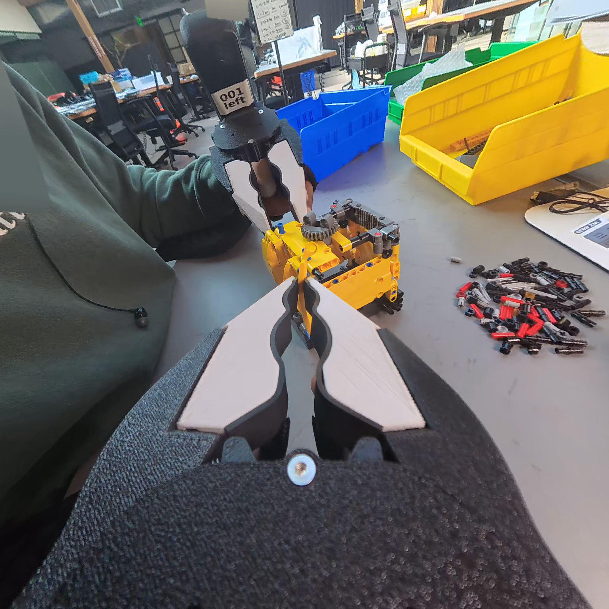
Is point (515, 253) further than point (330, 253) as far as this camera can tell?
Yes

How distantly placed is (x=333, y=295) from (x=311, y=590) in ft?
0.30

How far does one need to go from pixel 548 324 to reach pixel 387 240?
6.08 inches

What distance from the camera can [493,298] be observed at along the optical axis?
0.802 ft

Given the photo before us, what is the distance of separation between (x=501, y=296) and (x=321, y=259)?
0.18 metres

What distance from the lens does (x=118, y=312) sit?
0.26 m

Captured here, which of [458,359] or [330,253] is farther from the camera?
[458,359]

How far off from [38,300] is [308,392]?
22.3 centimetres

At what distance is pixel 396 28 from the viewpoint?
102.19 inches

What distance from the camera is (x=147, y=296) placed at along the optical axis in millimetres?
304

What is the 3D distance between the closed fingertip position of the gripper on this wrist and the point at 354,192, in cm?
37.0

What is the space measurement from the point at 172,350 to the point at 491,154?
42.8 centimetres

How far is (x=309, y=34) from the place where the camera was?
2214 millimetres

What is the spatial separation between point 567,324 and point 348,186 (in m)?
0.39

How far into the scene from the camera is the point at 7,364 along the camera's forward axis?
0.17m

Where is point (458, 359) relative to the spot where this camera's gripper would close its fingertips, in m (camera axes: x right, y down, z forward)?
(0.128, 0.060, 0.059)

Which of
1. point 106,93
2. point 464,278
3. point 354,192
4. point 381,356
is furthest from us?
point 106,93

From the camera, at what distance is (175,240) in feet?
1.39

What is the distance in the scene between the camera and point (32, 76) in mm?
4304

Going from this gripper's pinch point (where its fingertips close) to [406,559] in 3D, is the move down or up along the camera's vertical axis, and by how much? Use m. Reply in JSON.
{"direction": "down", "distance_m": 0.055}

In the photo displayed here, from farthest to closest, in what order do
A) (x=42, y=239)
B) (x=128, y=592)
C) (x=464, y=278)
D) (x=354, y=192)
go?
(x=354, y=192) > (x=464, y=278) > (x=42, y=239) > (x=128, y=592)

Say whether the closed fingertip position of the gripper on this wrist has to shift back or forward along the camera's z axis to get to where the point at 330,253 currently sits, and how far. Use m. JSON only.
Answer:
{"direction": "forward", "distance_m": 0.032}

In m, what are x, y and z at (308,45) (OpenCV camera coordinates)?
(0.035, -2.285, 2.257)

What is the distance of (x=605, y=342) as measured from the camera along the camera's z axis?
19.7 centimetres

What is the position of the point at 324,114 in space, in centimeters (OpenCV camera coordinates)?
(5.2, -50.6, 68.0)

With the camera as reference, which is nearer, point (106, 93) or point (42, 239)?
point (42, 239)

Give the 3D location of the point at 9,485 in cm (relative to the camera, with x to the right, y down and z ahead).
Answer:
(-19.4, 11.9, 16.8)
